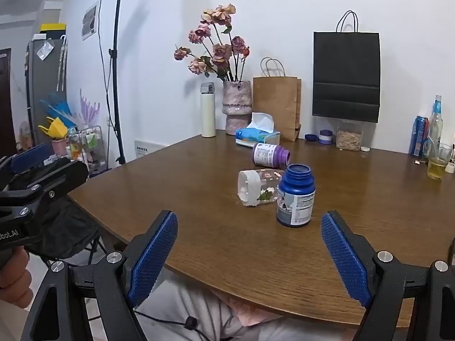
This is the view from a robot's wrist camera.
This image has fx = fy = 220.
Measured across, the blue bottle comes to 2.4 in.
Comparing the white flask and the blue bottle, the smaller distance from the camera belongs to the blue bottle.
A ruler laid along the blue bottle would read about 4.2 in.
